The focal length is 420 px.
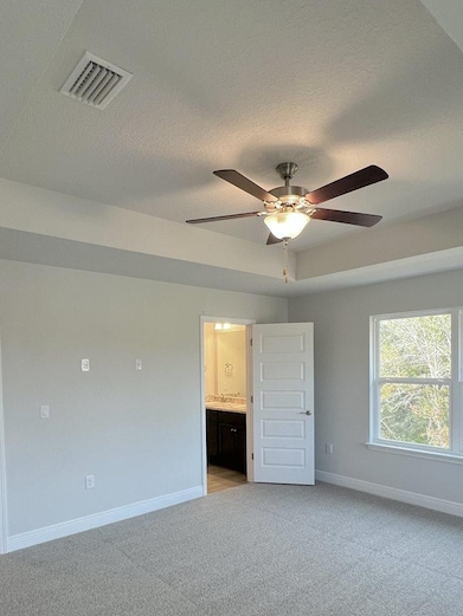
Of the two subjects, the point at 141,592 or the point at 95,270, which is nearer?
the point at 141,592

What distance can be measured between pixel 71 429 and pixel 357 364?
329 cm

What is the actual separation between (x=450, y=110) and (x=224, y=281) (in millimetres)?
2783

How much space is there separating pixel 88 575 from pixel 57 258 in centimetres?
252

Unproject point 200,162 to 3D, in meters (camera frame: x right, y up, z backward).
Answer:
(-0.19, 0.85, -2.73)

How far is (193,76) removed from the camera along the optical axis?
2001 mm

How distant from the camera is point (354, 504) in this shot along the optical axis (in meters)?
4.30

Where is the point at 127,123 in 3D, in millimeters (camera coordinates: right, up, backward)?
(-534, 911, -2323)

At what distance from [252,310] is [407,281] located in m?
1.86

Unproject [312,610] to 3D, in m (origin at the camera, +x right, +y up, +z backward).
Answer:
(0.51, -1.90, -2.36)

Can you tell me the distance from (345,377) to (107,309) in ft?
9.62

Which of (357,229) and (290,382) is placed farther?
(290,382)

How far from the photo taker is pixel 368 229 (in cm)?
406

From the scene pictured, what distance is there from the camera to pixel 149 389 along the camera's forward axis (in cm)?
436

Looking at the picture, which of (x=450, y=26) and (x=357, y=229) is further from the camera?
(x=357, y=229)

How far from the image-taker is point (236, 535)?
350 cm

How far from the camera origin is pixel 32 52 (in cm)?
141

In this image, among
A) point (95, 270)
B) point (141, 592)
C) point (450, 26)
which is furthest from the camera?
point (95, 270)

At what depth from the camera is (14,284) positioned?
3623 mm

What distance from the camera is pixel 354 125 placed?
2409mm

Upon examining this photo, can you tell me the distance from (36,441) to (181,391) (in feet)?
5.30

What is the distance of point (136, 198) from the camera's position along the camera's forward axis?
10.7 feet

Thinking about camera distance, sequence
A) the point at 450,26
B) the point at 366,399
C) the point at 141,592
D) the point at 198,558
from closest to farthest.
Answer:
the point at 450,26
the point at 141,592
the point at 198,558
the point at 366,399
